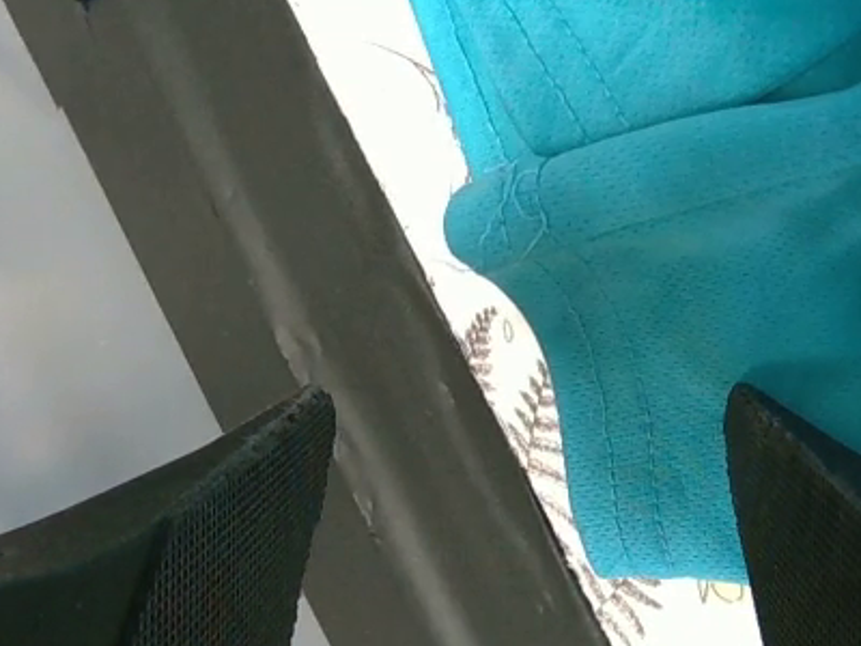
If I wanted my jaws lined up with the teal cloth at (x=857, y=136), how far would I slide sideways?
a) right 0.045 meters
b) left 0.045 meters

a) right 0.045 meters

Given the gripper's current pointing direction, how far ahead of the fingertips is the teal cloth at (x=857, y=136) in m?

0.009 meters.

